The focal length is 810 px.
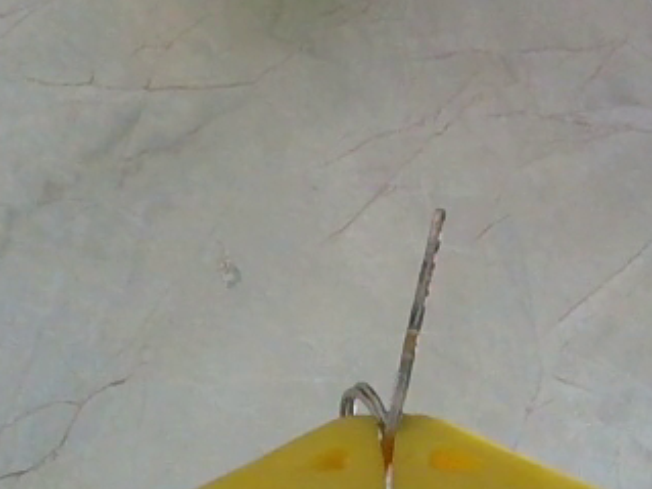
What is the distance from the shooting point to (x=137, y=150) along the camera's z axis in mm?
211

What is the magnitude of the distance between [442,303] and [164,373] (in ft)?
0.277

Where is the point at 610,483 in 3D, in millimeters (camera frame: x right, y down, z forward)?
(89, 75, 254)

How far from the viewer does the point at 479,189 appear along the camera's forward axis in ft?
0.843

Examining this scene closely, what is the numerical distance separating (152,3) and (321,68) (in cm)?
5.3

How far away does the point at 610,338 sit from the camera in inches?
10.50

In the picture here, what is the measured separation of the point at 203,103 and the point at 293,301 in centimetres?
6.0

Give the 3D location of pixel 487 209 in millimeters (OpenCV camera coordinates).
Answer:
(52, -11, 256)

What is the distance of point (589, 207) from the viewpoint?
0.276m

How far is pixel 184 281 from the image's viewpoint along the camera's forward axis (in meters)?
0.210

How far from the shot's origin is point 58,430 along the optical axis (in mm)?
190

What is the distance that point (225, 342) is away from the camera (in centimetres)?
21.1

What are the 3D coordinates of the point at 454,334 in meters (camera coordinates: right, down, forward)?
(0.039, 0.026, 0.241)

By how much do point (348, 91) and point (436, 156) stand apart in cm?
3.5

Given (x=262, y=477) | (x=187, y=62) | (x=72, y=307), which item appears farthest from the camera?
(x=187, y=62)

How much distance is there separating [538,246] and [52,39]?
16.0cm

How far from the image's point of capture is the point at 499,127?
26.6cm

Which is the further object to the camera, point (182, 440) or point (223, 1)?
point (223, 1)

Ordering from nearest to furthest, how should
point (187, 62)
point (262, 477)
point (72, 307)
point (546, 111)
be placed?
1. point (262, 477)
2. point (72, 307)
3. point (187, 62)
4. point (546, 111)

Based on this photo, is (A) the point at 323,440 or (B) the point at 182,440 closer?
(A) the point at 323,440

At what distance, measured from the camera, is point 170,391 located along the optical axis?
7.97 inches
